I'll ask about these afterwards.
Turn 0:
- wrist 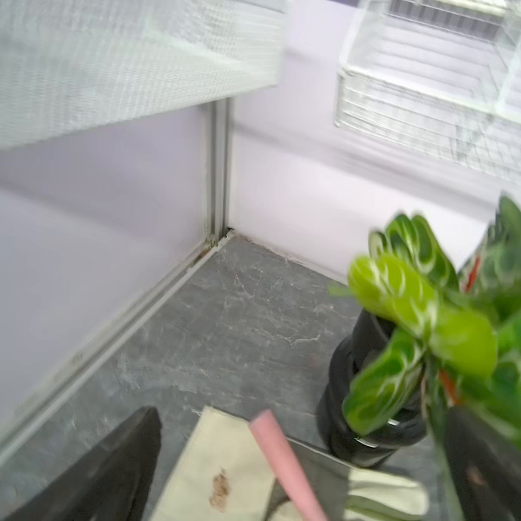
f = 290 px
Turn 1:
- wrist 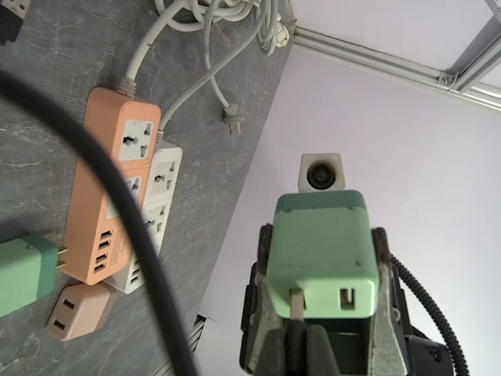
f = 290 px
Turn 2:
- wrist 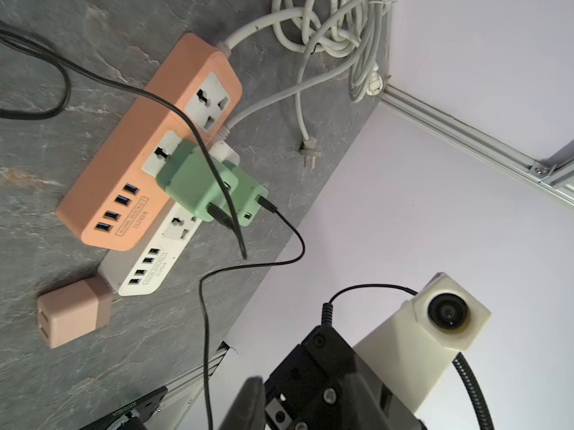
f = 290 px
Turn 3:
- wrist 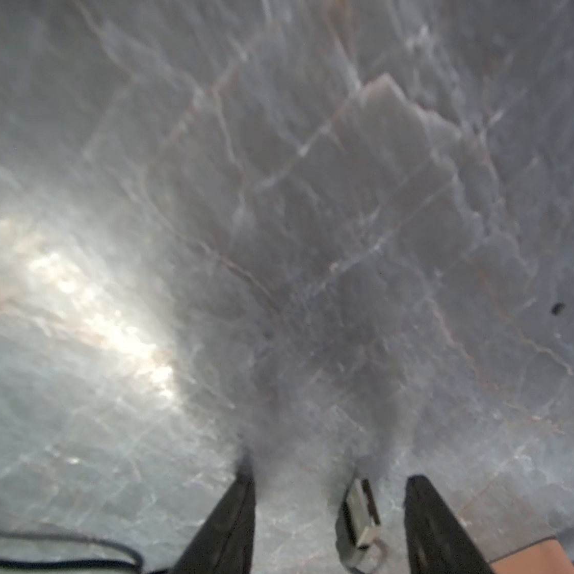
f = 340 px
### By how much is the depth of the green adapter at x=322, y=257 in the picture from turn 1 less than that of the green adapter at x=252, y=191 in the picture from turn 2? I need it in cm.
16.8

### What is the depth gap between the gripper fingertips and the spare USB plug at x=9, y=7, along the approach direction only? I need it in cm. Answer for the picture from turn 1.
12.0

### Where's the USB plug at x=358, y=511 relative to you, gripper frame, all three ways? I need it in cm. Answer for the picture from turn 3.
1.0 right / 0.6 down / 0.0 back

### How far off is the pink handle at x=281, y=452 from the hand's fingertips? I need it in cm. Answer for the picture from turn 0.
22.3

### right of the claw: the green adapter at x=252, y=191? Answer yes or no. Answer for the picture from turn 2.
no

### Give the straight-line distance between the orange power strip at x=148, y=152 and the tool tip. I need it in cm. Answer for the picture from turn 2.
18.0

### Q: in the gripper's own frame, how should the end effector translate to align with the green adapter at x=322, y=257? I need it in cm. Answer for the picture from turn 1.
1.2 right / 2.6 up

